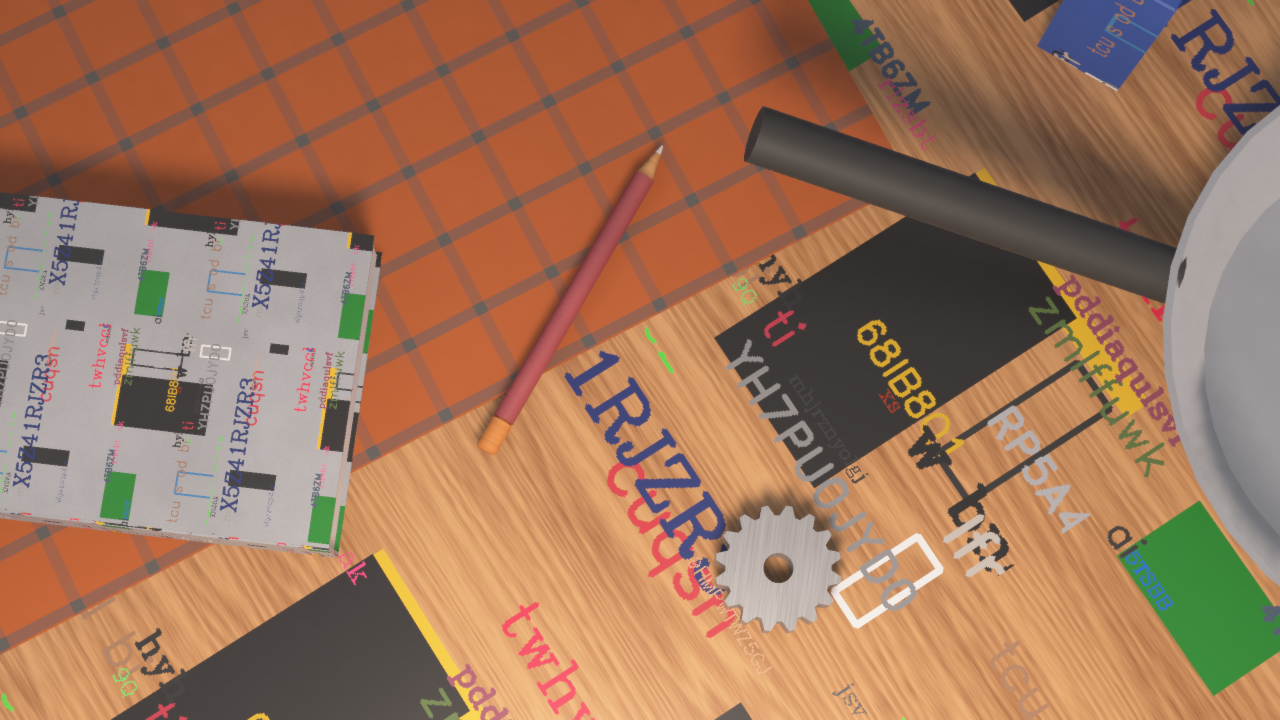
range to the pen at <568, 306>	809 millimeters
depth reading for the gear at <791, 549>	785 millimeters
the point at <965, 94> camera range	837 millimeters
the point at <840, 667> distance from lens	792 millimeters
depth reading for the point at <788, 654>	793 millimeters
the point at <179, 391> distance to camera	782 millimeters
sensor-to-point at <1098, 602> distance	798 millimeters
